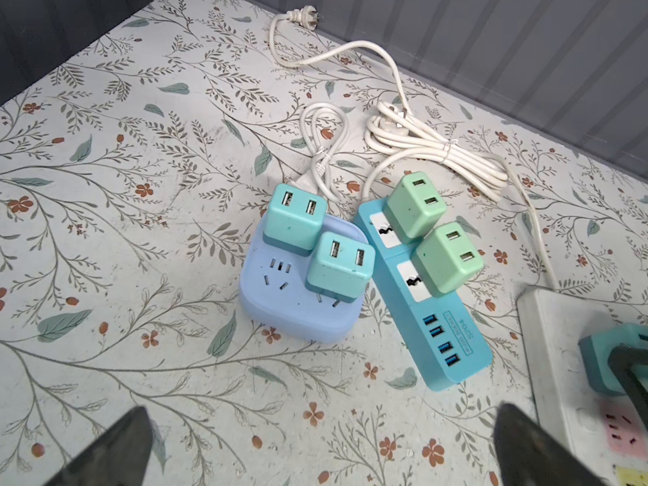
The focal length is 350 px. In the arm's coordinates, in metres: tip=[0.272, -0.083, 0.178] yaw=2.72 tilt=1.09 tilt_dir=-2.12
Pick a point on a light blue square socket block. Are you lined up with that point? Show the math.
Light blue square socket block: at (297, 314)
Going straight down, the gripper lands at: (259, 462)
Error right in the picture ≈ 0.017 m
Error up in the picture ≈ 0.085 m
Picture right, in the arm's axes = (cos(yaw), sin(yaw)) = (cos(2.72), sin(2.72)) = (-0.912, 0.409)
Picture up, in the arm's axes = (-sin(yaw), cos(yaw)) = (-0.409, -0.912)
Move = error right × picture right + error up × picture up = 0.017 × (-0.912, 0.409) + 0.085 × (-0.409, -0.912) = (-0.050, -0.071) m
Target = tip + move = (0.272, -0.083) + (-0.050, -0.071) = (0.222, -0.154) m
Length of the move = √((-0.050)² + (-0.071)²) = 0.087 m
Lined up (within 0.02 m)? 0.087 ≥ 0.02, so no
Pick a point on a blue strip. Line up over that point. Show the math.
Blue strip: at (442, 336)
Going straight down, the gripper lands at: (259, 462)
Error right in the picture ≈ 0.132 m
Error up in the picture ≈ 0.077 m
Picture right, in the arm's axes = (cos(yaw), sin(yaw)) = (cos(2.72), sin(2.72)) = (-0.912, 0.409)
Picture up, in the arm's axes = (-sin(yaw), cos(yaw)) = (-0.409, -0.912)
Move = error right × picture right + error up × picture up = 0.132 × (-0.912, 0.409) + 0.077 × (-0.409, -0.912) = (-0.152, -0.016) m
Target = tip + move = (0.272, -0.083) + (-0.152, -0.016) = (0.120, -0.099) m
Length of the move = √((-0.152)² + (-0.016)²) = 0.153 m
Lined up to begin with (within 0.02 m)? 0.153 ≥ 0.02, so no
